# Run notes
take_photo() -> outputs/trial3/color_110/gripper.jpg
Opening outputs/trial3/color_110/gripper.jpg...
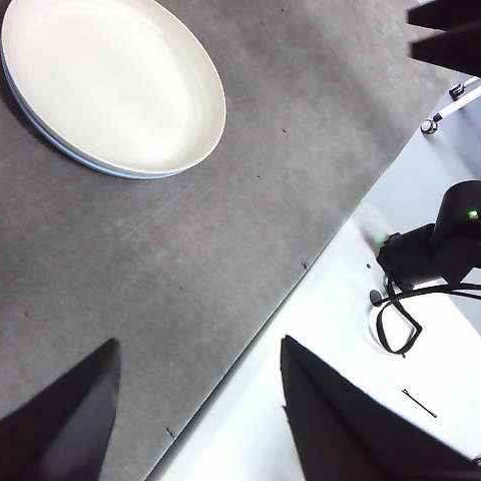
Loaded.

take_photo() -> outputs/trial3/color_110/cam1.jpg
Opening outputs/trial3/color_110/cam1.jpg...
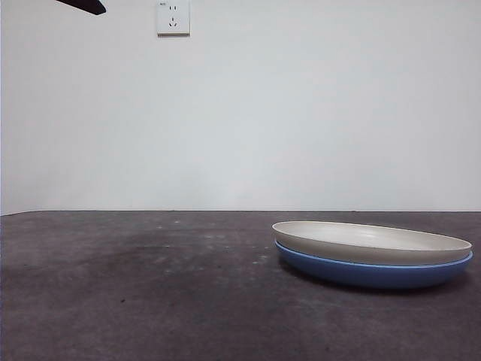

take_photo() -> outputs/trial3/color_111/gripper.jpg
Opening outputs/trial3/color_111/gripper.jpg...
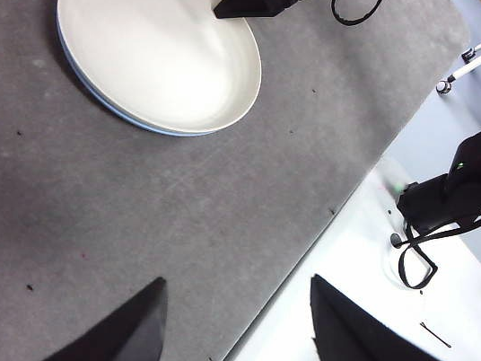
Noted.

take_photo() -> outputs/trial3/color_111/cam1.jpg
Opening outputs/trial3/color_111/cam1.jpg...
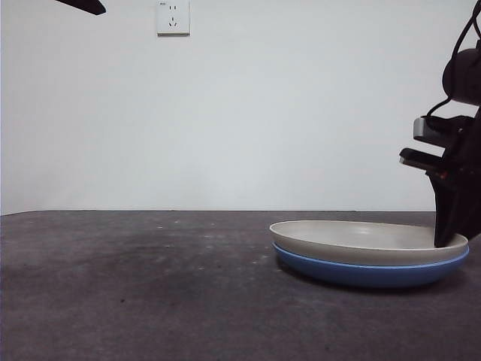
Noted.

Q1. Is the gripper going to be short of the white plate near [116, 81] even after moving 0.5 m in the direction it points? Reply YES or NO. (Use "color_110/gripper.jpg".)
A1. NO

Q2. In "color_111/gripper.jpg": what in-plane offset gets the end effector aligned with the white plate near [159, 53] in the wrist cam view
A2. To center the white plate near [159, 53] on the tool axis, the gripper moves 0.083 m to the left and 0.056 m up.

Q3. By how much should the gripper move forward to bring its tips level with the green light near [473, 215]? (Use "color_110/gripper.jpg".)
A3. Counting only the direction the gripper points, the green light near [473, 215] is ahead of the jaw tips by 0.324 m.

